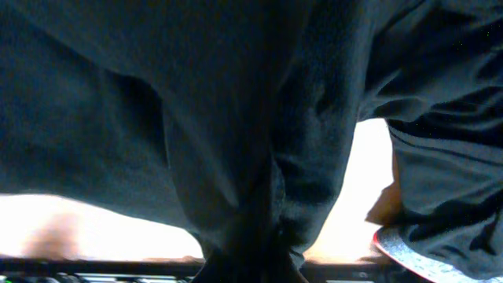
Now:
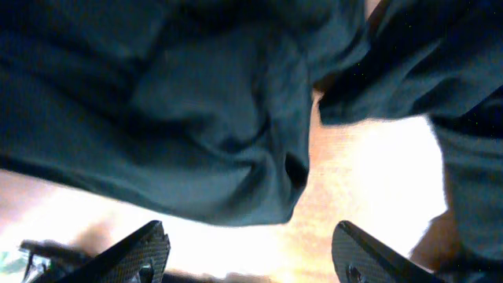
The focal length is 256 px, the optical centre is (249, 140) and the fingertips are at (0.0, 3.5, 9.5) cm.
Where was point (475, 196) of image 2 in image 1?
[414, 174]
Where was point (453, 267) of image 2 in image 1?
[396, 222]
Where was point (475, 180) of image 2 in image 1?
[416, 164]
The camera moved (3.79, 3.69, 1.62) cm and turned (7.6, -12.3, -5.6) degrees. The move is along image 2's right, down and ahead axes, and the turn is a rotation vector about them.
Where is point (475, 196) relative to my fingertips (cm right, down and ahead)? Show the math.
In image 1: (414, 174)
Lens distortion: small
Without the rotation = (414, 174) rotated by (-7.6, 12.3, 5.6) degrees = (507, 243)
Disparity in y = 243 - 196 = 47 px
Pixels from centre = 243 - 140 = 103 px
Depth = (focal length · move down - pixels from centre · move ahead) / disparity = (256 · 3.69 - 103 · 1.62) / 47 = (944.64 - 166.86) / 47 = 777.78 / 47 = 16.5 cm
Right of the camera ≈ 14.7 cm
Down from the camera ≈ 3.7 cm
From the fingertips = (right, down, depth) - fingertips = (14.7, 3.7, 16.5) - (0.0, 3.5, 9.5) = (14.7, 0.2, 7.0) cm
Between the fingers? no
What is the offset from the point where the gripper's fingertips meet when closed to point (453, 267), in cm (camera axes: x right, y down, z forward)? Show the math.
In image 1: (396, 222)
Lens distortion: small
Without the rotation = (396, 222) rotated by (-7.6, 12.3, 5.6) degrees = (481, 301)
Disparity in y = 301 - 267 = 34 px
Pixels from centre = 301 - 140 = 161 px
Depth = (focal length · move down - pixels from centre · move ahead) / disparity = (256 · 3.69 - 161 · 1.62) / 34 = (944.64 - 260.82) / 34 = 683.82 / 34 = 20.1 cm
Right of the camera ≈ 16.2 cm
Down from the camera ≈ 10.1 cm
From the fingertips = (right, down, depth) - fingertips = (16.2, 10.1, 20.1) - (0.0, 3.5, 9.5) = (16.2, 6.6, 10.6) cm
Between the fingers? no
